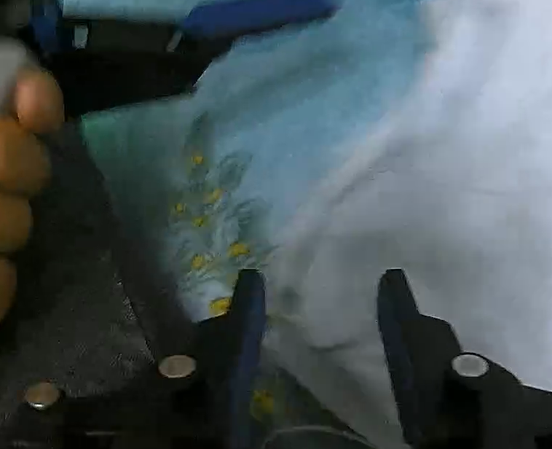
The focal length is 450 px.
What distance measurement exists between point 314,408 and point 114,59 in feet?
0.508

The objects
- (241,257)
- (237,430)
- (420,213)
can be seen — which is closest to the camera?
(237,430)

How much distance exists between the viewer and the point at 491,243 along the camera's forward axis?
0.143 metres

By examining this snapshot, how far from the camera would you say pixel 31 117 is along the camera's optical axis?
0.361 feet

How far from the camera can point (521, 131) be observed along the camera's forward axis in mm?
136

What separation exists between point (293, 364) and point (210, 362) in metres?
0.107

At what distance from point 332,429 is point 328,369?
2.8 cm

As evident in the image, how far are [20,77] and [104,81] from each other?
33mm

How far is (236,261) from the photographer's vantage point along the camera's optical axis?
0.668ft

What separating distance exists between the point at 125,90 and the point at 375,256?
11.0cm

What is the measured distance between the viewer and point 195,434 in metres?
0.068

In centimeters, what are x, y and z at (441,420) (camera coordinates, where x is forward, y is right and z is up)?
(6.8, 2.7, -3.5)

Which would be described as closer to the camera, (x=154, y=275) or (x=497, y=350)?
(x=497, y=350)

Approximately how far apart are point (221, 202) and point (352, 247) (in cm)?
7.0

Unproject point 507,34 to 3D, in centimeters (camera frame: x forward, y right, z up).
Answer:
(14.0, 8.7, 7.0)

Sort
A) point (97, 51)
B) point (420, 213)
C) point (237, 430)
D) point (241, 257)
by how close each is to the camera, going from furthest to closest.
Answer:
1. point (241, 257)
2. point (420, 213)
3. point (97, 51)
4. point (237, 430)

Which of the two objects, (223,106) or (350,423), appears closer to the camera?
(350,423)

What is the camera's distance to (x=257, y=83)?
8.14 inches

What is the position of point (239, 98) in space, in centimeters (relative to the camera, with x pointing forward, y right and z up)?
(21.2, -1.8, 6.1)

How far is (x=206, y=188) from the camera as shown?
0.714 feet

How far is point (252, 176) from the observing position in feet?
0.666

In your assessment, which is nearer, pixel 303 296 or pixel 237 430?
pixel 237 430

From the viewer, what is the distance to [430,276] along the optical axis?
156 mm
